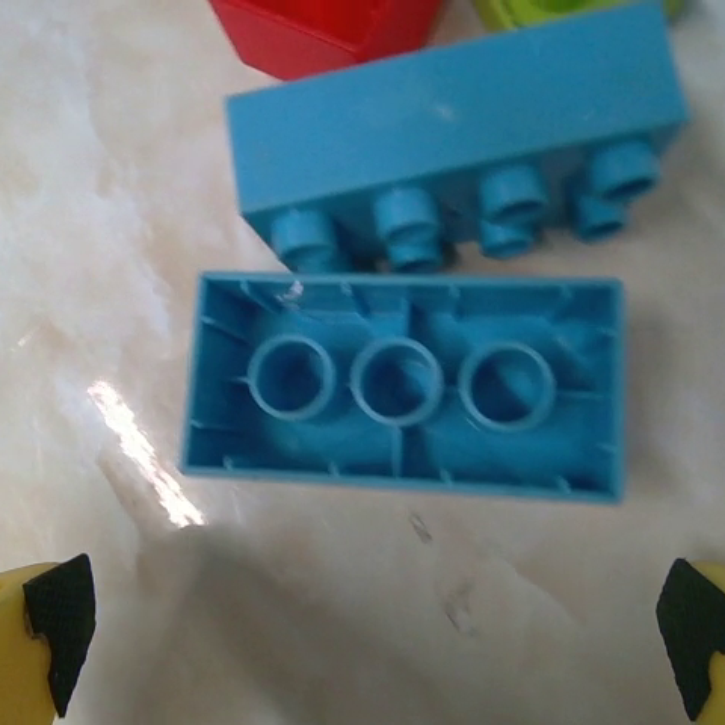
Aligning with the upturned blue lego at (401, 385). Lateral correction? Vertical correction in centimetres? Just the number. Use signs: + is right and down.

(+0.5, -2.7)

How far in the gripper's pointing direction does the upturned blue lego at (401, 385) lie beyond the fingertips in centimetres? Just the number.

1.9

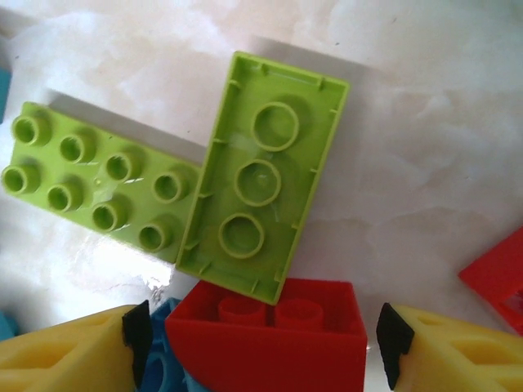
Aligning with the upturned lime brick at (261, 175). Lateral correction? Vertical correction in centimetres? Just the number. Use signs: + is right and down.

(+0.0, -3.9)

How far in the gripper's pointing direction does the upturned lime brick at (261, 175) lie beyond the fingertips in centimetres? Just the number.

1.6

